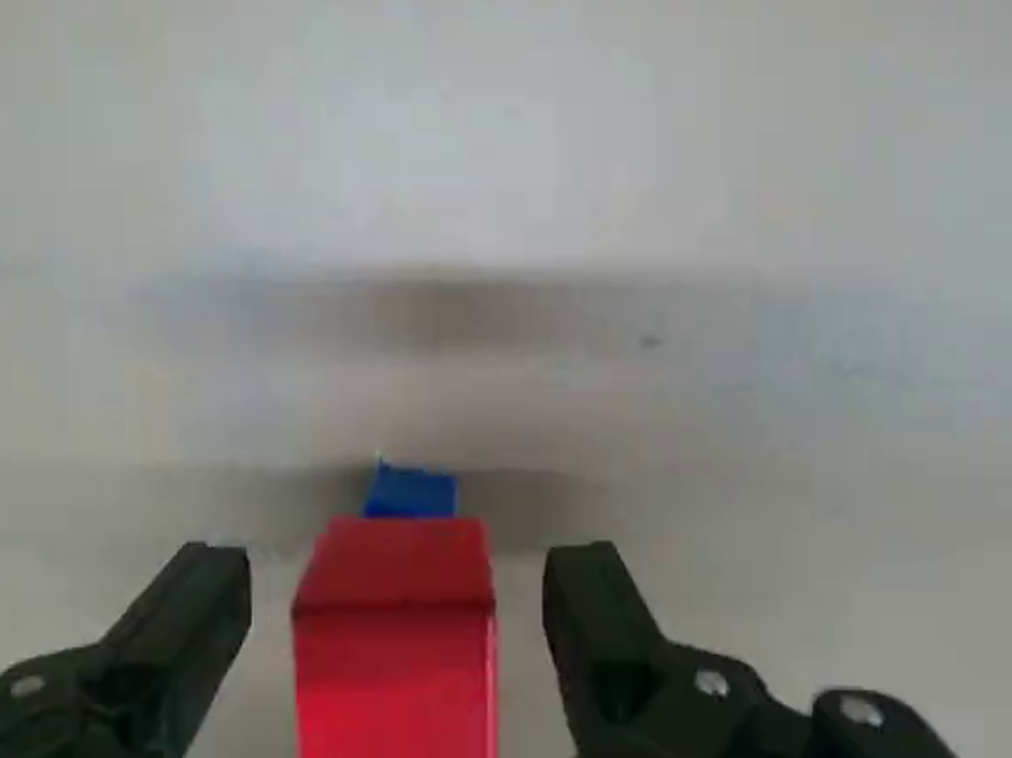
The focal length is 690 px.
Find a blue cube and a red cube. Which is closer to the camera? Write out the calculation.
Blue cube: pixel (408, 490), depth ≈ 25.4 cm
Red cube: pixel (396, 637), depth ≈ 15.9 cm
Comparison: 15.9 < 25.4
Closer: red cube
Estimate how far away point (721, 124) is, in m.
0.248
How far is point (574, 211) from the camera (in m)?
0.253
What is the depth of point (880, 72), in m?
0.245
